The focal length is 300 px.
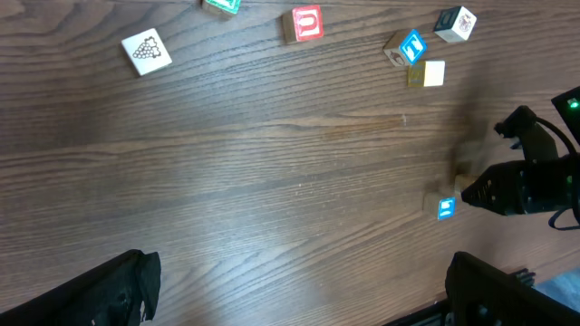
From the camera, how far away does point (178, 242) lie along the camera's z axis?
0.335m

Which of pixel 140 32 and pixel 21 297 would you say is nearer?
pixel 140 32

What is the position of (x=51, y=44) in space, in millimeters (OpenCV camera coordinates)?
(-205, -102, 249)

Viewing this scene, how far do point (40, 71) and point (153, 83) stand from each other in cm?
8.9

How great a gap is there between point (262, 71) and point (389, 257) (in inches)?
13.46

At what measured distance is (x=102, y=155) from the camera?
285 millimetres

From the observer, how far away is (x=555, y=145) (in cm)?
35.7

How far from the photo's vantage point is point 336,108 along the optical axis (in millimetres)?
362

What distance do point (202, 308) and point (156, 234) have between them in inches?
4.72

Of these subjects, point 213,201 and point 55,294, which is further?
point 213,201

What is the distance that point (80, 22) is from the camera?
0.252 metres

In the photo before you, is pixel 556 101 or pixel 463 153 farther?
pixel 463 153

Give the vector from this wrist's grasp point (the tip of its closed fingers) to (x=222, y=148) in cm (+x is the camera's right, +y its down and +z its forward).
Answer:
(-7.4, -5.1, 23.0)

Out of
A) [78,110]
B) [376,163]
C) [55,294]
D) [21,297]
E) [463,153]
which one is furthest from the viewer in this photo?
[463,153]

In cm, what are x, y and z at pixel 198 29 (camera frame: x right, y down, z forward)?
(-9.0, -13.1, 28.6)

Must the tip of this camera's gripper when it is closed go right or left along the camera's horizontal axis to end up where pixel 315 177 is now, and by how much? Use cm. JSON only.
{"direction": "right", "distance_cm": 3.4}

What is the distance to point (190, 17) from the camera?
11.07 inches

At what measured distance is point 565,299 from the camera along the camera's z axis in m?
0.673

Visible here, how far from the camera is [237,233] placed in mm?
359

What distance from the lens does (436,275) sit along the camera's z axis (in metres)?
0.518

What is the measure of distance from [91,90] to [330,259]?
0.351 m

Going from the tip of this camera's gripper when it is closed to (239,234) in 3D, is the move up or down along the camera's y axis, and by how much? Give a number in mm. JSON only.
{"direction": "down", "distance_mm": 53}

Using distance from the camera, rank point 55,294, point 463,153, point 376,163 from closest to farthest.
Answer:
1. point 55,294
2. point 376,163
3. point 463,153

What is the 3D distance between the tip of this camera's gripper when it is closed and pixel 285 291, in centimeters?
34.4

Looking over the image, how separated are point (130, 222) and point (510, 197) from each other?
0.444m

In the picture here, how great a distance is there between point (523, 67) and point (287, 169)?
414 mm

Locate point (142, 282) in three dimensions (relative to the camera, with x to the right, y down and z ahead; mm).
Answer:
(-46, 37, 91)
